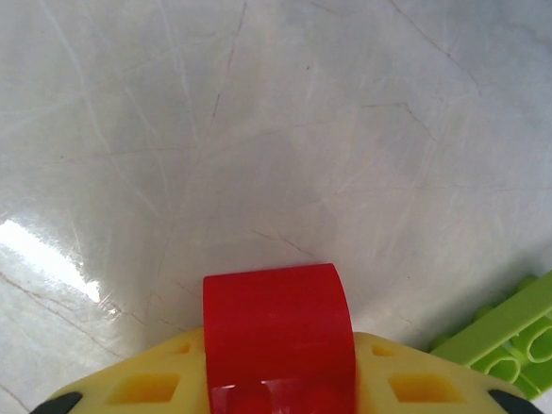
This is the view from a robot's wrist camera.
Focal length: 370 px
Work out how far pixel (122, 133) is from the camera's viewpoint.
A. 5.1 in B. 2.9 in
B
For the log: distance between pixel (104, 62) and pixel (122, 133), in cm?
1.3 cm
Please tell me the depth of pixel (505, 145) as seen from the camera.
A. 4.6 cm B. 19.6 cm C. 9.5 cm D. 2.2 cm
C
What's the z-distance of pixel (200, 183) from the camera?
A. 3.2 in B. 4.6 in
A
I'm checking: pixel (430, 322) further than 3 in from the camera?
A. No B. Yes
B
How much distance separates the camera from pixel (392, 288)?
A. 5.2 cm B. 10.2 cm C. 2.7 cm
B
